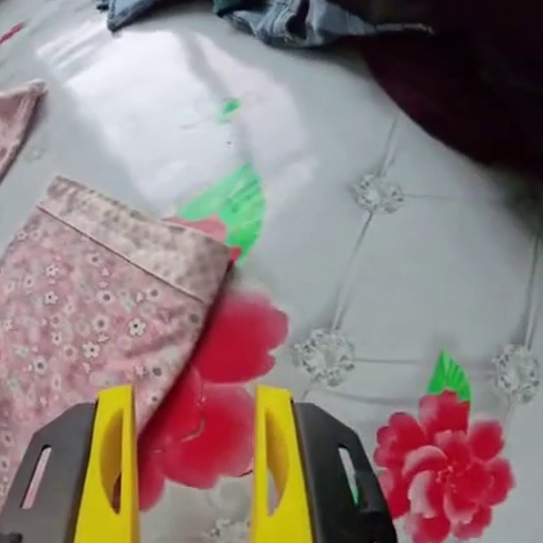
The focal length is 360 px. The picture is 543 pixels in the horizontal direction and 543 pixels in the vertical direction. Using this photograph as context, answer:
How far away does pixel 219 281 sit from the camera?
0.23 meters

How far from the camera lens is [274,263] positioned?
236mm

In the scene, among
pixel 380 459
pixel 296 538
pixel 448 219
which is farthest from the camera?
pixel 448 219

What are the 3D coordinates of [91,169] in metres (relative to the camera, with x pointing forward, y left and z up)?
(0.313, 0.159, 0.105)

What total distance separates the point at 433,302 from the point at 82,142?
13.54 inches

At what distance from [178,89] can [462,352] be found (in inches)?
13.31

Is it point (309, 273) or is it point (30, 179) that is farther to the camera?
point (30, 179)

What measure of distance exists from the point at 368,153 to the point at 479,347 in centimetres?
15.6

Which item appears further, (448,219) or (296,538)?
(448,219)

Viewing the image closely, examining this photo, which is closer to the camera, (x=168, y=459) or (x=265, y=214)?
(x=168, y=459)

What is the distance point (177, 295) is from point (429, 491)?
18.6 cm

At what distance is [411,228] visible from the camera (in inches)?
9.49

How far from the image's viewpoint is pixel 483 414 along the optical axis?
181 millimetres

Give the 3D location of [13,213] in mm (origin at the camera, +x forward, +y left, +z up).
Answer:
(310, 251, 79)

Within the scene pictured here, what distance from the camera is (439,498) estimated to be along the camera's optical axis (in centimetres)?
16.1

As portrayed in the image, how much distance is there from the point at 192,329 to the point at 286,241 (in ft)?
0.28

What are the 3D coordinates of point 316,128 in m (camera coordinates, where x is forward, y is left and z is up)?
(0.295, -0.040, 0.116)

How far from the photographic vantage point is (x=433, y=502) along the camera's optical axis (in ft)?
0.53

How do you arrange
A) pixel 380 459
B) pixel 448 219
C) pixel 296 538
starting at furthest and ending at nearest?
pixel 448 219 → pixel 380 459 → pixel 296 538

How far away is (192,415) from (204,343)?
4.5 cm

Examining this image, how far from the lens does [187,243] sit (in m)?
0.23

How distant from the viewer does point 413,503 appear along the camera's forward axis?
161 mm

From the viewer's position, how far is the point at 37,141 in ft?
1.20
